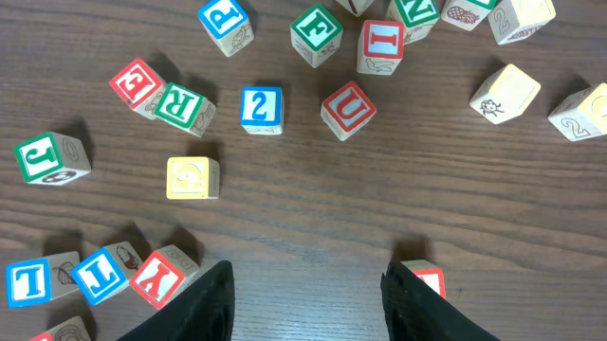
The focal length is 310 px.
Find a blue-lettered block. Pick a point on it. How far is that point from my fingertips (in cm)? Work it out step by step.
Where the fingertips would meet: at (302, 279), depth: about 9.5 cm
Blue-lettered block: at (262, 102), depth: about 22.7 cm
Forward = object depth - fingertip depth = 22.7 - 9.5 = 13.2 cm
Right of the fingertips: about -3.1 cm
Down from the fingertips: about -8.4 cm
Total distance = sqrt(forward^2 + right^2 + down^2) = sqrt(13.2^2 + (-3.1)^2 + (-8.4)^2) = 16.0 cm
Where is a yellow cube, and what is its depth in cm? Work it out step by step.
Position in the image: (193, 171)
Opposite edges: (193, 157), (193, 198)
Size in pixels = 198 - 157 = 41 px
Real size: about 2.9 cm
Depth = focal length * real size / size in pixels = 310 * 2.9 / 41 = 21.9 cm
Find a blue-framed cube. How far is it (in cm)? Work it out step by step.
Position in the image: (28, 274)
Opposite edges: (26, 260), (30, 305)
Size in pixels = sqrt((30 - 26)^2 + (305 - 260)^2) = 45 px
Real size: about 3.1 cm
Depth = focal length * real size / size in pixels = 310 * 3.1 / 45 = 21.4 cm
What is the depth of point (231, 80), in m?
0.260
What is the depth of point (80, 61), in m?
0.262
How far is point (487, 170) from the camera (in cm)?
25.3
